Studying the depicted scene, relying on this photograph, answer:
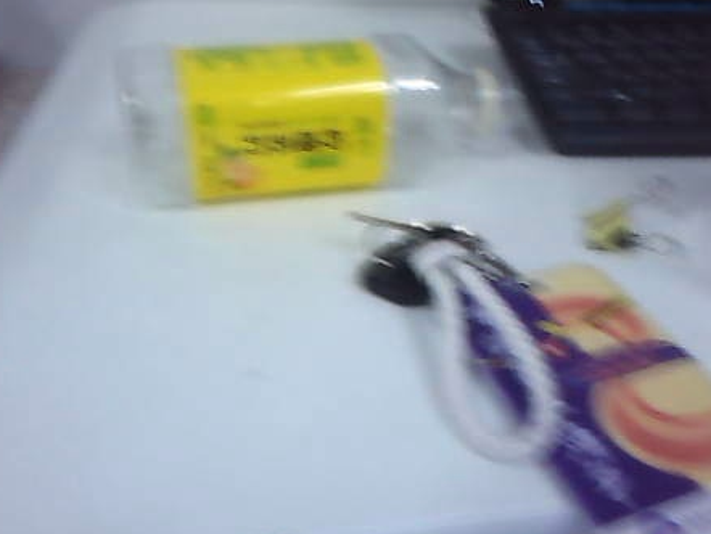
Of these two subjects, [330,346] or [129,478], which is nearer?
[129,478]

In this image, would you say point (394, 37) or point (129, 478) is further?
point (394, 37)

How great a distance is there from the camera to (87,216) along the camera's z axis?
12.07 inches

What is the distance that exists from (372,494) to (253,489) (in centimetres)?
3.3

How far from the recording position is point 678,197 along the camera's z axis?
13.41 inches

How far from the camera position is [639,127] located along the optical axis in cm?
35.9

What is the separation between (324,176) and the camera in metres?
0.32

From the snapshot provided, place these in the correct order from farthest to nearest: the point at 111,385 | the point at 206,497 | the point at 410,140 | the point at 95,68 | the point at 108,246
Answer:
the point at 95,68 → the point at 410,140 → the point at 108,246 → the point at 111,385 → the point at 206,497

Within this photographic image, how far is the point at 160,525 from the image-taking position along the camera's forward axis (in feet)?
0.63

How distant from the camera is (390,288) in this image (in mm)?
267

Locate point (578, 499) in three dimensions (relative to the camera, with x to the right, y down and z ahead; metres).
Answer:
(0.060, 0.063, 0.198)

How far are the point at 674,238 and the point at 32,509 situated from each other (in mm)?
261

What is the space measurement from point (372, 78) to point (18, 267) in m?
0.16

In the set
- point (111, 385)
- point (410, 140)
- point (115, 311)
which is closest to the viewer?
point (111, 385)

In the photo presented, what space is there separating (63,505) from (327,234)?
147 millimetres

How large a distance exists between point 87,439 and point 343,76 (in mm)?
170

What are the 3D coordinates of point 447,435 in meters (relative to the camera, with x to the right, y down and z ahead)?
(0.028, 0.050, 0.218)

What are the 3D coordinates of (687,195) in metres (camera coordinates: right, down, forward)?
(0.154, -0.033, 0.341)

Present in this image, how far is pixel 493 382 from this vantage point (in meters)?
0.23

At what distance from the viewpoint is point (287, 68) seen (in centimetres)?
29.7

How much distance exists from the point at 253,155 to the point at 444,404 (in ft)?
0.44

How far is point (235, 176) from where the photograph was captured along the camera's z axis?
0.30 metres

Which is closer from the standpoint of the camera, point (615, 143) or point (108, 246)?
point (108, 246)
